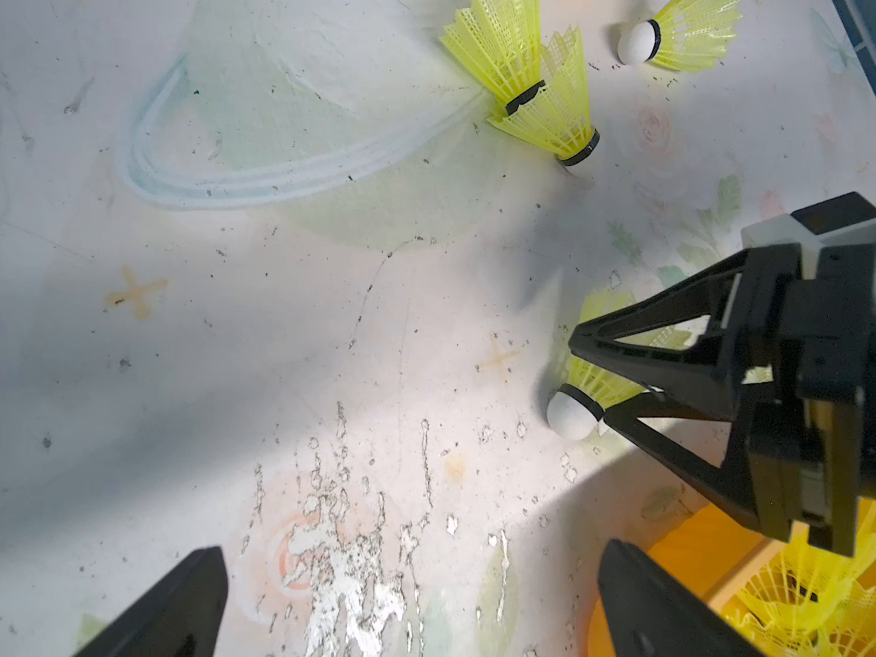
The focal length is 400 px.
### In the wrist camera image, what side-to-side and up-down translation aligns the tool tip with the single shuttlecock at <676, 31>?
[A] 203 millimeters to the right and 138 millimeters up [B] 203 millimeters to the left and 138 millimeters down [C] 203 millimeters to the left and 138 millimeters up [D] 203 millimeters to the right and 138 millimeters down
A

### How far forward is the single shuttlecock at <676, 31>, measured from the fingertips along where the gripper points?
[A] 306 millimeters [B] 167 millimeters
A

